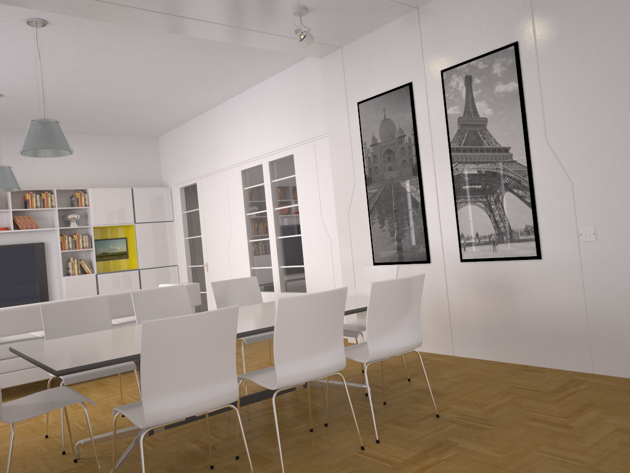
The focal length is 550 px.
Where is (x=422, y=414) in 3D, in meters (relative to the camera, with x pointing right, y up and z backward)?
(0.71, -1.24, -3.58)

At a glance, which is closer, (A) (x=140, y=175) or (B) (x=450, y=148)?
(B) (x=450, y=148)

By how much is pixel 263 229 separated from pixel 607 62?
510cm

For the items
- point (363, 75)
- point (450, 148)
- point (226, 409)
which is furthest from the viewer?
point (363, 75)

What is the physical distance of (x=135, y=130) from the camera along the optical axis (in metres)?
9.87

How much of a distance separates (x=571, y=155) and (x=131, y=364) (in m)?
3.58

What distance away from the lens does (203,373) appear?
2.53 m

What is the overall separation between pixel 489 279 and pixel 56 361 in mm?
3495

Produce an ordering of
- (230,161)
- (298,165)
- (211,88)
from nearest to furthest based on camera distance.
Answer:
(298,165), (211,88), (230,161)

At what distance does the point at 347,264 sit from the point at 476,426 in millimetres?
3125

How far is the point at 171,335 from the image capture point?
2395 millimetres

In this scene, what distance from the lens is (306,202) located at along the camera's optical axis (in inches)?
277

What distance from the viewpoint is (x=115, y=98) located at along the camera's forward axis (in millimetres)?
7780

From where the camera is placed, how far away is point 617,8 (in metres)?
3.84

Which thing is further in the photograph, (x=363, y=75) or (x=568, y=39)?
(x=363, y=75)

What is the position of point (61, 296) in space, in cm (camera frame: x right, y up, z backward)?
(-421, -119, -905)

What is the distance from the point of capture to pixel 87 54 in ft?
19.9

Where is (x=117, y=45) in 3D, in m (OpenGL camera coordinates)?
(-2.13, 1.93, -5.89)

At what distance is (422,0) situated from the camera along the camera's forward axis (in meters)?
5.08

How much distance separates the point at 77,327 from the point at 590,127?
13.4ft

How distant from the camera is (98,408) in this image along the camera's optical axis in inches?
177

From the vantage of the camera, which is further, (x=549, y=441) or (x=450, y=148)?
(x=450, y=148)

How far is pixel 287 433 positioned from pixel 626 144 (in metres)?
3.06
